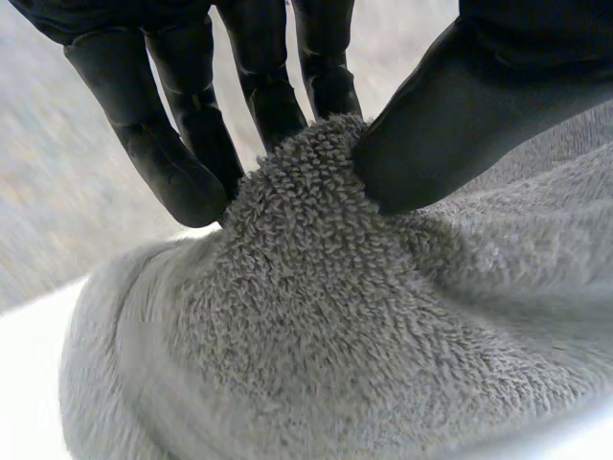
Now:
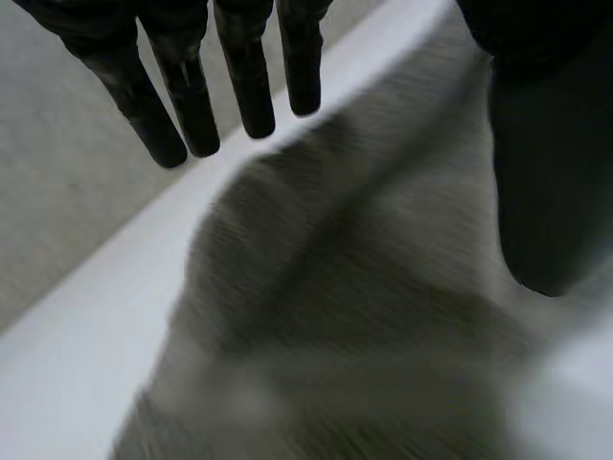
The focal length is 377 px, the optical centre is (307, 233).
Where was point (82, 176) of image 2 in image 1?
[119, 189]
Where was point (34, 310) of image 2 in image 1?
[12, 316]
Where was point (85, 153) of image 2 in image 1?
[131, 167]
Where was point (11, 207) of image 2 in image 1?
[35, 199]
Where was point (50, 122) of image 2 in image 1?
[108, 126]
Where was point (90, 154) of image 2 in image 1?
[135, 169]
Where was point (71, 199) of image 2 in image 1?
[98, 208]
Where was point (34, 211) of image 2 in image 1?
[57, 210]
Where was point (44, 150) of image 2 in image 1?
[91, 152]
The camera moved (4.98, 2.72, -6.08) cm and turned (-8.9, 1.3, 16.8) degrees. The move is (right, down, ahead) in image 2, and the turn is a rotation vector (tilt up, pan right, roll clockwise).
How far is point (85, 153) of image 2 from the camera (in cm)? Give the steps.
Same point in image 1: (131, 167)
Lens distortion: small
Corrected for the turn = (131, 167) rotated by (8.9, -1.3, -16.8) degrees = (94, 163)
Parallax in y = 163 - 153 = 10 px
Pixels from centre = 163 - 233 = -70 px
Depth = (focal length * move down - pixels from centre * move ahead) / parallax = (377 * 2.72 - (-70) * (-6.08)) / 10 = (1025.44 - 425.6) / 10 = 599.84 / 10 = 60.0 cm
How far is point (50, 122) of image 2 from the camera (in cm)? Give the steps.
Same point in image 1: (108, 126)
Lens distortion: small
Corrected for the turn = (108, 126) rotated by (8.9, -1.3, -16.8) degrees = (55, 127)
Parallax in x = 55 - 50 = 5 px, too small to triangulate
Estimated depth: about 56.2 cm
